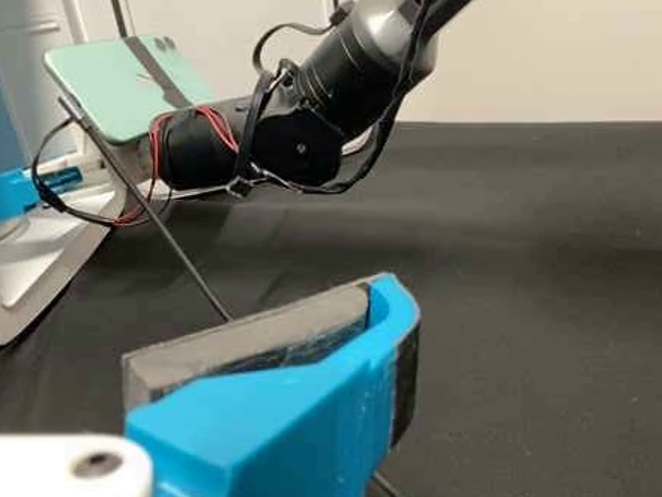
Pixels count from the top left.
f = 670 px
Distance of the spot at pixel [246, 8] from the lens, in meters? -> 1.387 meters.
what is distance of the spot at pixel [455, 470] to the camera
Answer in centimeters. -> 30.2 centimeters.
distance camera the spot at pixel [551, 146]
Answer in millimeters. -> 630 millimeters.
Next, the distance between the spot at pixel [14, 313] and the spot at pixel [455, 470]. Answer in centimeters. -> 30.0 centimeters.
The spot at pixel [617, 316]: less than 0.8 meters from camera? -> Yes.
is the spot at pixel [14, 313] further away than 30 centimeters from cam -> Yes.
